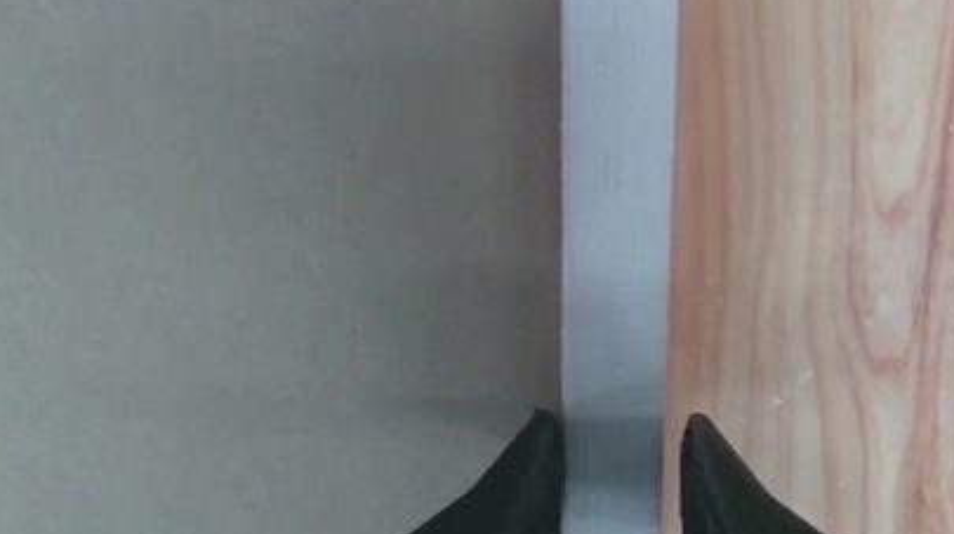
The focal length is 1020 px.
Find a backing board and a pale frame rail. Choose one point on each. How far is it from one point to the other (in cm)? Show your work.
Backing board: pixel (83, 123), depth ≈ 14.4 cm
Pale frame rail: pixel (620, 76), depth ≈ 14.2 cm
Gap in the image plane ≈ 7.7 cm
Depth gap = 14.4 − 14.2 = 0.2 cm
Straight-line distance = √(gap in the image plane² + depth gap²) = √(7.7² + 0.2²) = 7.7 cm
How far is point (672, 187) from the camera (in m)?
0.149
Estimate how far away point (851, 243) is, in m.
0.150
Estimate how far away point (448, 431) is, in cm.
16.1
